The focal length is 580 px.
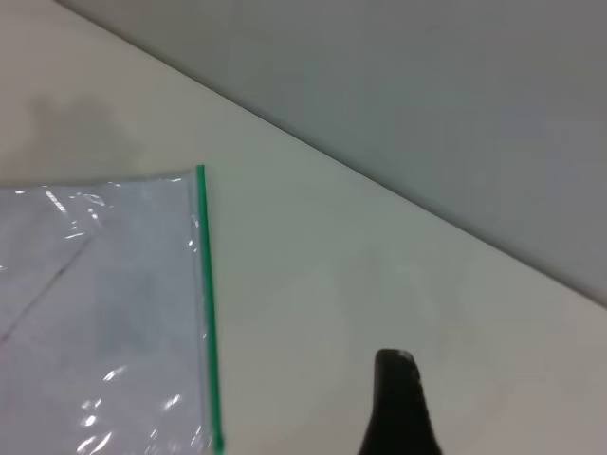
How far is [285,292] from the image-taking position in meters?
0.667

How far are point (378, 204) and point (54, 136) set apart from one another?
1.333 ft

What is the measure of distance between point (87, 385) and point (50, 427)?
5.0 cm

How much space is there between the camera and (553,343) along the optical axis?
0.700 m

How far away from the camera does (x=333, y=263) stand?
0.693 m

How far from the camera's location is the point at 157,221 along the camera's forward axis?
676 millimetres

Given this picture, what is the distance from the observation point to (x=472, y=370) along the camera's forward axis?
668mm

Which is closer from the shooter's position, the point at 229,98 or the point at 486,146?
the point at 486,146

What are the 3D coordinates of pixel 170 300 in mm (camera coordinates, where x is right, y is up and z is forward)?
(-142, -75, 639)

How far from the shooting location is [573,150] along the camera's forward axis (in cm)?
52.4

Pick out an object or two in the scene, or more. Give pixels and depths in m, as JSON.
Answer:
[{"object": "bag", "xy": [105, 314], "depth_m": 0.621}, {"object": "grey wall", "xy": [427, 95], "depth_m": 0.563}, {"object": "green zipper", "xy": [206, 285], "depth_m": 0.653}]

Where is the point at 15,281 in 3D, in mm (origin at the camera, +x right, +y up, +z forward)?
(-301, -52, 620)

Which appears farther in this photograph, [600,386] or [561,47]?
[600,386]

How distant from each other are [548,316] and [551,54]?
0.375 metres

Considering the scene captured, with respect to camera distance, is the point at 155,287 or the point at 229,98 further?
the point at 229,98

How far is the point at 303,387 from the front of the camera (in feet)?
2.053

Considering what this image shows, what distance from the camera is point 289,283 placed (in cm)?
67.2

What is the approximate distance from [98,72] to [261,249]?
0.318 metres
